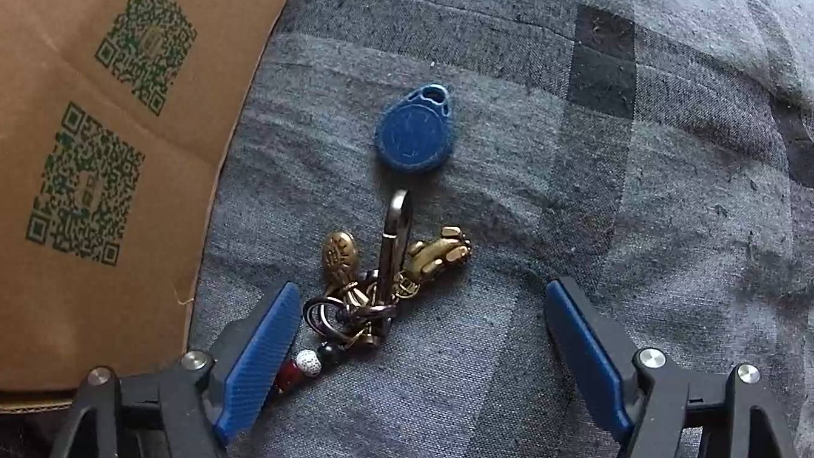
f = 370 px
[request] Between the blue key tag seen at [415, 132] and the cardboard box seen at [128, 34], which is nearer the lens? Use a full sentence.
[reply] Between the blue key tag seen at [415, 132] and the cardboard box seen at [128, 34], the nearer to the camera turns out to be the cardboard box.
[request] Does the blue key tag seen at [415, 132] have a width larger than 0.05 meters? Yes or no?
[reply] no
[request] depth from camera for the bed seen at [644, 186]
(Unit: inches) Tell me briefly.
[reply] The depth of the bed seen at [644, 186] is 4.4 inches.
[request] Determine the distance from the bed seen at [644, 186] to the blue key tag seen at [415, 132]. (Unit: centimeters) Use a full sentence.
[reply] Going straight from the bed seen at [644, 186] to the blue key tag seen at [415, 132] covers 8.1 centimeters.
